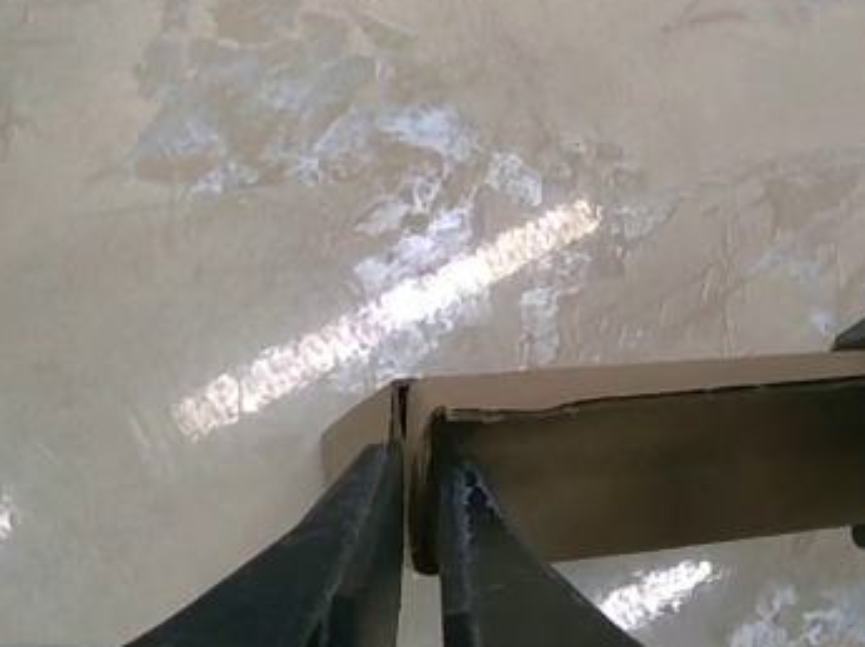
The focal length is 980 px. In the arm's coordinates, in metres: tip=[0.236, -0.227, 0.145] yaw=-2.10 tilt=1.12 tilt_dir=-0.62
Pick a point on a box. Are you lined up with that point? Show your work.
Box: pixel (605, 460)
Going straight down, the gripper lands at: (420, 472)
Offset right in the image ≈ 0.029 m
Offset up in the image ≈ 0.003 m
Image right, in the arm's axes = (cos(yaw), sin(yaw)) = (cos(-2.10), sin(-2.10)) = (-0.505, -0.863)
Image up, in the arm's axes = (-sin(yaw), cos(yaw)) = (0.863, -0.505)
Move = offset right * image right + offset up * image up = 0.029 * (-0.505, -0.863) + 0.003 * (0.863, -0.505) = (-0.012, -0.027) m
Target = tip + move = (0.236, -0.227) + (-0.012, -0.027) = (0.224, -0.254) m
Length of the move = sqrt((-0.012)^2 + (-0.027)^2) = 0.030 m
Lined up (within 0.02 m)? 0.030 >= 0.02, so no
